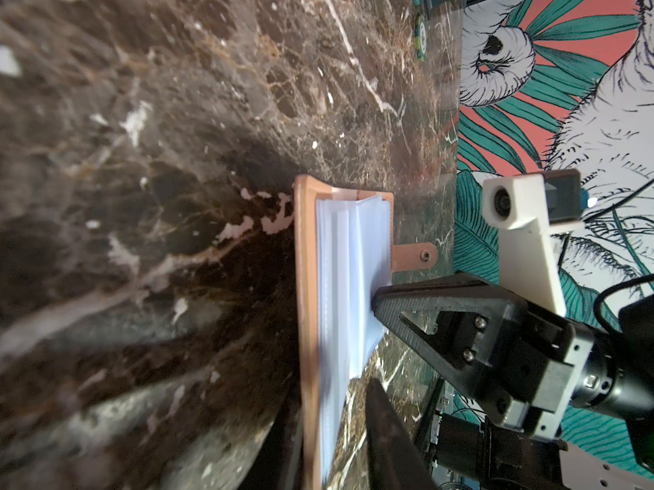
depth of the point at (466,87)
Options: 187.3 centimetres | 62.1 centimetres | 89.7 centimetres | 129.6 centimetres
62.1 centimetres

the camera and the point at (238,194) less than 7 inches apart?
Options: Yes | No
Yes

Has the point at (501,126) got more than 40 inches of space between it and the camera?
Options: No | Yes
No

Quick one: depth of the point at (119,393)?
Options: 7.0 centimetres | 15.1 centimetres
7.0 centimetres

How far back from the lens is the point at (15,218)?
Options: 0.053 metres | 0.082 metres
0.053 metres

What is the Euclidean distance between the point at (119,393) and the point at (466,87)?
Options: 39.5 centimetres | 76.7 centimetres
76.7 centimetres

